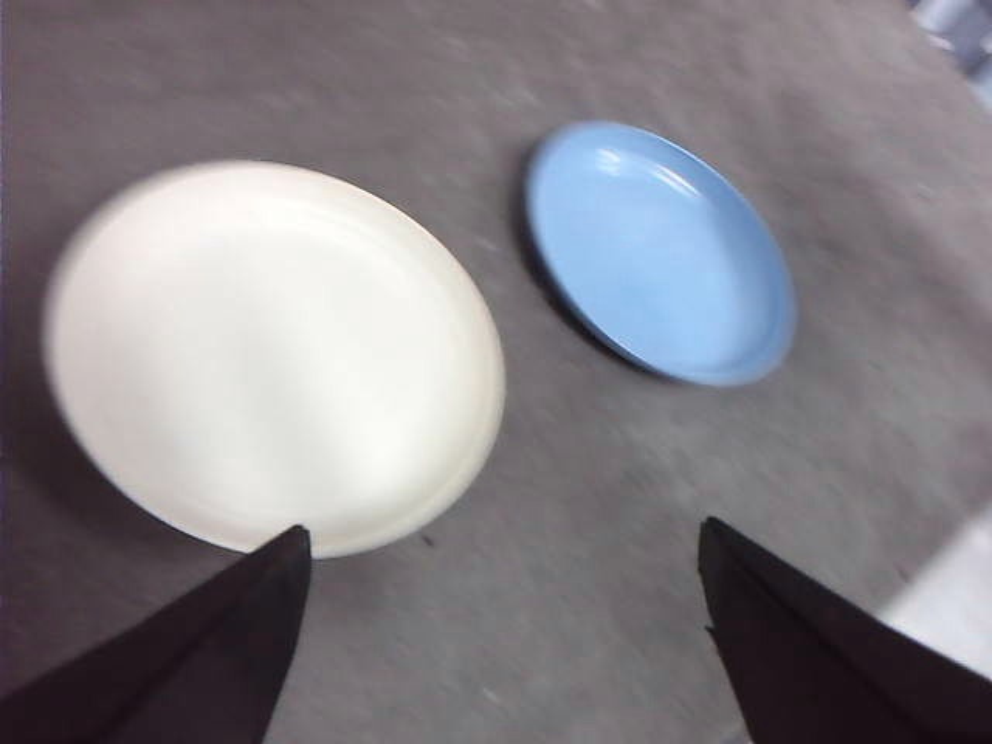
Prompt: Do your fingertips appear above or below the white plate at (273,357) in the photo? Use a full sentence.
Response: The fingertips appear below the white plate at (273,357) in the photo.

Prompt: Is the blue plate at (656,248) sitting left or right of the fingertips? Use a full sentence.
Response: Horizontally, the blue plate at (656,248) is offset from the gripper to the right.

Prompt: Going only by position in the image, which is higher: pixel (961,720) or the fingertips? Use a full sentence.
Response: In the image, the fingertips appear higher than pixel (961,720).

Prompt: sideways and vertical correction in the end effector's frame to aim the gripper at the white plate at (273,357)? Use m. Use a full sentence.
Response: The in-plane displacement from the gripper axis to the white plate at (273,357) amounts to 0.118 meters to the left and 0.045 meters down.

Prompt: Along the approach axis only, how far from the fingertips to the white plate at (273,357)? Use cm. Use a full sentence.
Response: The approach-axis offset between the TCP and the white plate at (273,357) is 22.6 centimeters.

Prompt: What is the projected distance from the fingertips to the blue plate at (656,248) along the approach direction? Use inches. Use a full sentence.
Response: Along the tool axis, the blue plate at (656,248) sits beyond the tool tip by 15.5 inches.

